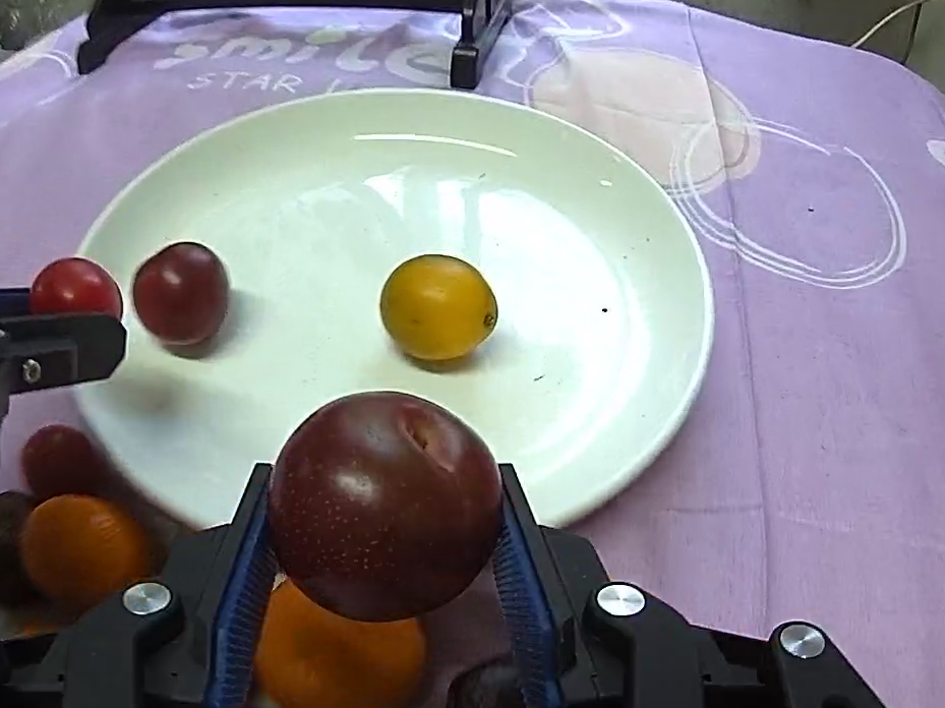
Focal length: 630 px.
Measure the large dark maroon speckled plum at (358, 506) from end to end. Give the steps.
Actual size ≈ 3.9 cm
Endpoints: (269, 506), (501, 506)
Size in pixels = 501 - 269 = 232 px
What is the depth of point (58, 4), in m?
1.267
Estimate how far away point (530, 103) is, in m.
0.378
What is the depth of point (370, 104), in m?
0.327
